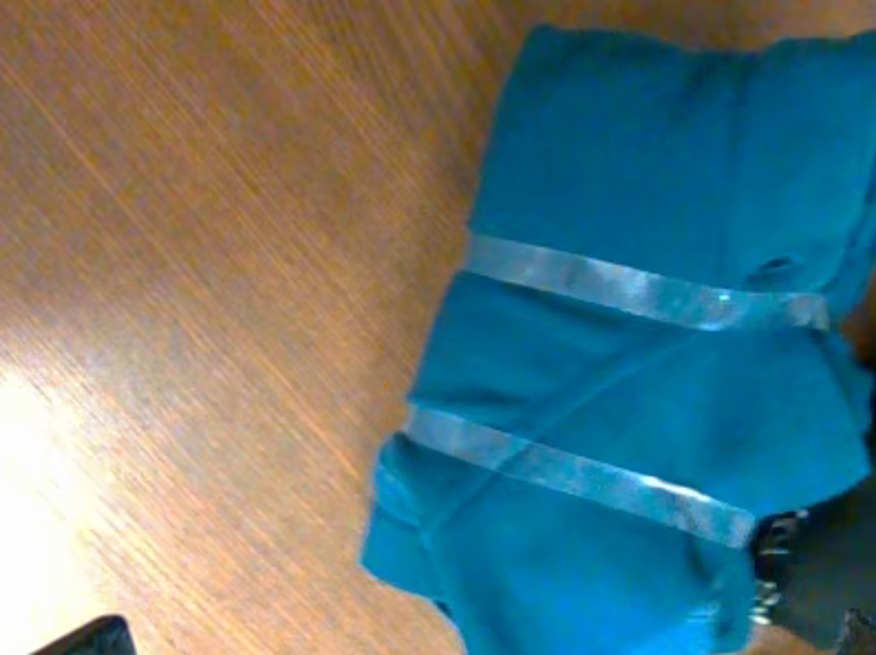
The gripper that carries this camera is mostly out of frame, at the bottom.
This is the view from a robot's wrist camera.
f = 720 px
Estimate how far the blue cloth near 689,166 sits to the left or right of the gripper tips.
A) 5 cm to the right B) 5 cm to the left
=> A
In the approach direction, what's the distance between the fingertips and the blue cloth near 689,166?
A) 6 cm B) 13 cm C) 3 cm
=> B
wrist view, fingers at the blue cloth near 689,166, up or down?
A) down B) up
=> B
